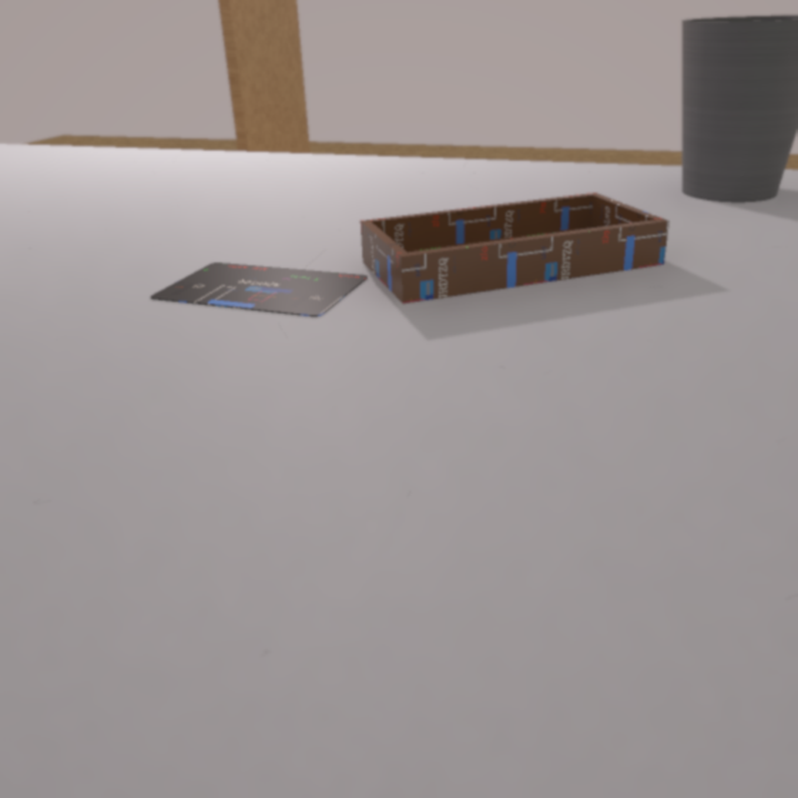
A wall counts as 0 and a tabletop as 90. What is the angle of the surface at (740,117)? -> about 7 degrees
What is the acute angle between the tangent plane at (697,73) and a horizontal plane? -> about 83 degrees
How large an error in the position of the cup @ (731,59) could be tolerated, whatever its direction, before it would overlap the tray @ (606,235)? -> about 96 millimetres
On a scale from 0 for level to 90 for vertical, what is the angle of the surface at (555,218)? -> about 90 degrees
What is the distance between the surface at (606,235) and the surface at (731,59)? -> about 161 millimetres
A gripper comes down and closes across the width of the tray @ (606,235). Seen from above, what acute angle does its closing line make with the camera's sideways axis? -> about 73 degrees
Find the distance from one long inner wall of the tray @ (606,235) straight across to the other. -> about 56 millimetres
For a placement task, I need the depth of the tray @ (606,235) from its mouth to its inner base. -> about 17 millimetres
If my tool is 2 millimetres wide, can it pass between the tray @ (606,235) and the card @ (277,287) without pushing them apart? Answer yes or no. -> yes
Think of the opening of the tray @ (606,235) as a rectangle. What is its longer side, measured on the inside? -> about 121 millimetres
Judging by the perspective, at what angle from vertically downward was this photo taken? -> about 63 degrees
